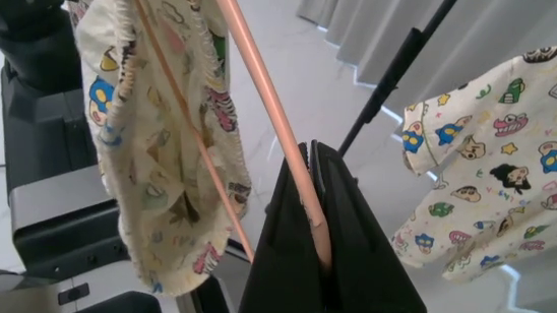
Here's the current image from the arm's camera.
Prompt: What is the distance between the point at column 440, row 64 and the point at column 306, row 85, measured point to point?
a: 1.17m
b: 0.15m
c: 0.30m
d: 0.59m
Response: d: 0.59m

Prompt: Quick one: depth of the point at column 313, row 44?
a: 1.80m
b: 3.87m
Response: a: 1.80m

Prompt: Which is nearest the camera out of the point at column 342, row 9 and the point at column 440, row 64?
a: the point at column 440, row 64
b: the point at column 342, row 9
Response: a: the point at column 440, row 64

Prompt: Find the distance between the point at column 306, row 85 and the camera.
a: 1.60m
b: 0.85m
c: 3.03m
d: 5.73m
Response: a: 1.60m

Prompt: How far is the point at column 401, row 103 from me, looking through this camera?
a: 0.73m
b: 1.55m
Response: b: 1.55m

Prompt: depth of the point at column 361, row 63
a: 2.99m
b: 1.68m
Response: b: 1.68m

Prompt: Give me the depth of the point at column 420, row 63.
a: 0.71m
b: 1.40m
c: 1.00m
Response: b: 1.40m

